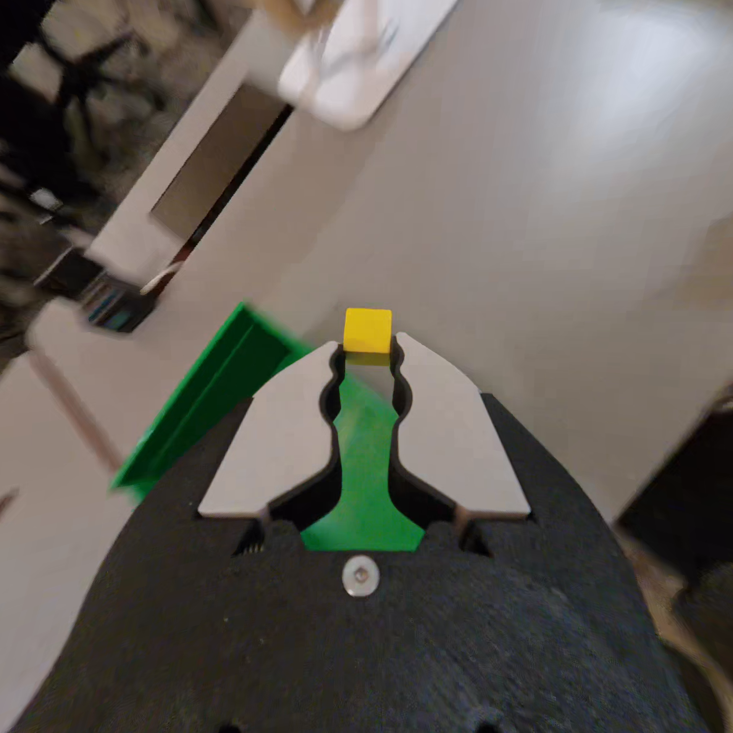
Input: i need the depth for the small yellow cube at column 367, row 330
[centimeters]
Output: 13.1 centimeters
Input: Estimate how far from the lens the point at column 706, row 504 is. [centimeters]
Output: 34.3 centimeters
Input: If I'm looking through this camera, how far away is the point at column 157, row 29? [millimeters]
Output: 1625 millimeters
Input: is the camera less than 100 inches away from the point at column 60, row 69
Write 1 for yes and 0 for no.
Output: 1
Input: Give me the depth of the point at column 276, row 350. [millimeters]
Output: 357 millimeters
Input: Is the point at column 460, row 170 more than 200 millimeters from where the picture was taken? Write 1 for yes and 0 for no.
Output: 1
